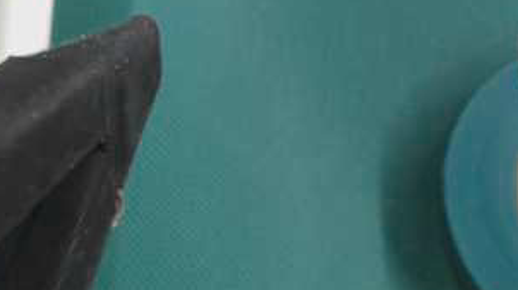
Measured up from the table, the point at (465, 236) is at 1.7 cm.
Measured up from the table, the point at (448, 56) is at 0.0 cm.
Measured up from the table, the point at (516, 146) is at 1.7 cm.
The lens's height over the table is 26.7 cm.
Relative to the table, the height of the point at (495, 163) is 1.7 cm.
